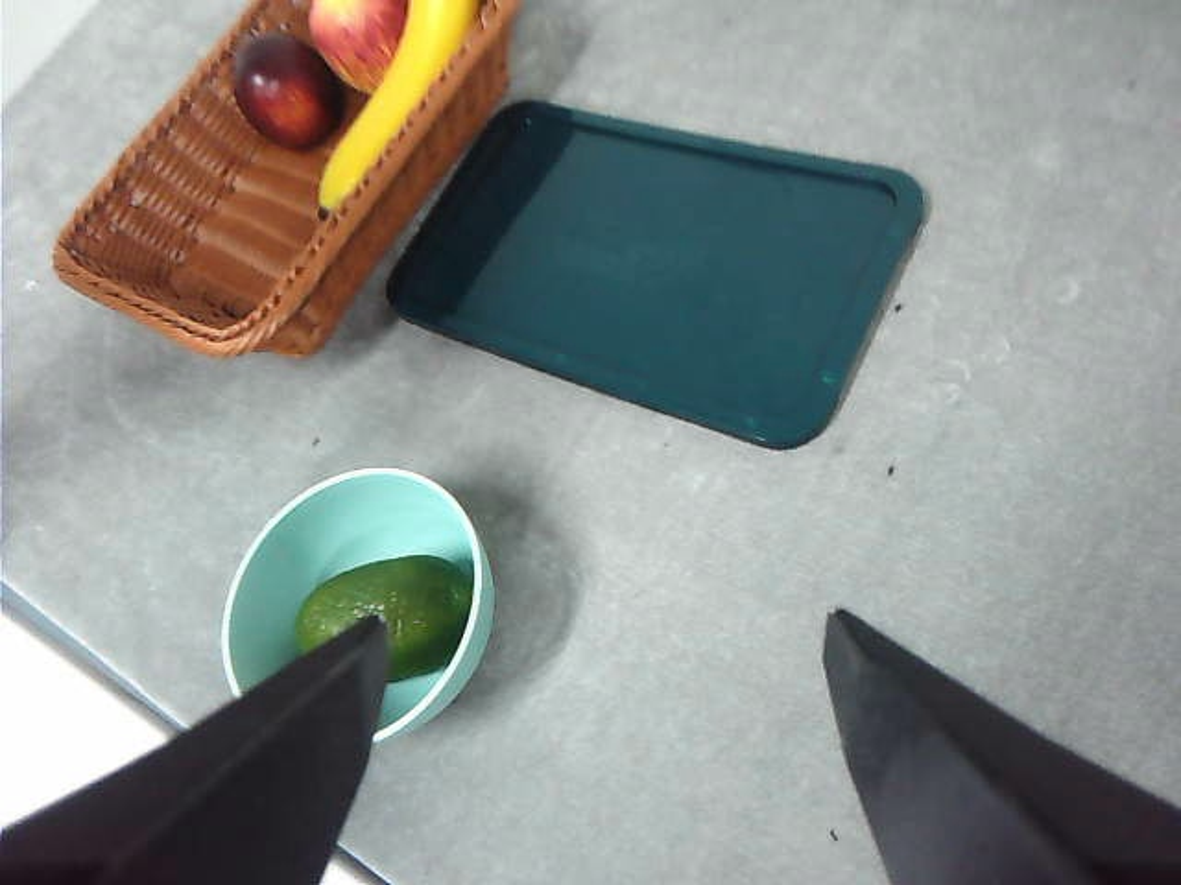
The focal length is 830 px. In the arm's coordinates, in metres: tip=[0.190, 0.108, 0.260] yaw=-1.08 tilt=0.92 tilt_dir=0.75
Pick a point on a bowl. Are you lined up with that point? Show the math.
Bowl: at (316, 539)
Spot straight below the gripper: (797, 803)
Gap right in the image ≈ -0.206 m
Gap up in the image ≈ 0.115 m
Image right, in the arm's axes = (cos(yaw), sin(yaw)) = (cos(-1.08), sin(-1.08)) = (0.471, -0.882)
Image up, in the arm's axes = (-sin(yaw), cos(yaw)) = (0.882, 0.471)
Move = gap right × image right + gap up × image up = -0.206 × (0.471, -0.882) + 0.115 × (0.882, 0.471) = (0.004, 0.236) m
New position = tip + move = (0.190, 0.108) + (0.004, 0.236) = (0.194, 0.344) m
Distance to move = √(0.004² + 0.236²) = 0.236 m
Lined up (within 0.02 m)? 0.236 ≥ 0.02, so no
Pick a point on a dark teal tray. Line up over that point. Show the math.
Dark teal tray: at (665, 257)
Spot straight below the gripper: (797, 803)
Gap right in the image ≈ -0.040 m
Gap up in the image ≈ 0.267 m
Image right, in the arm's axes = (cos(yaw), sin(yaw)) = (cos(-1.08), sin(-1.08)) = (0.471, -0.882)
Image up, in the arm's axes = (-sin(yaw), cos(yaw)) = (0.882, 0.471)
Move = gap right × image right + gap up × image up = -0.040 × (0.471, -0.882) + 0.267 × (0.882, 0.471) = (0.217, 0.161) m
New position = tip + move = (0.190, 0.108) + (0.217, 0.161) = (0.407, 0.269) m
Distance to move = √(0.217² + 0.161²) = 0.270 m
Already lined up (within 0.02 m)? 0.270 ≥ 0.02, so no
